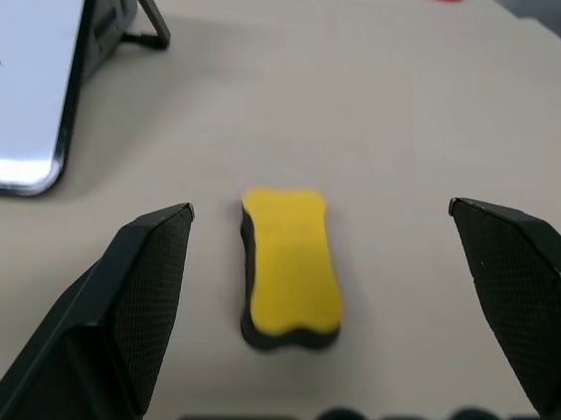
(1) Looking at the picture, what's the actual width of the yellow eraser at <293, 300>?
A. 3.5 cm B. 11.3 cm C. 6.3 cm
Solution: A. 3.5 cm
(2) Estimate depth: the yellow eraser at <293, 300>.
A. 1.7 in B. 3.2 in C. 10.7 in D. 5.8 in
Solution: D. 5.8 in
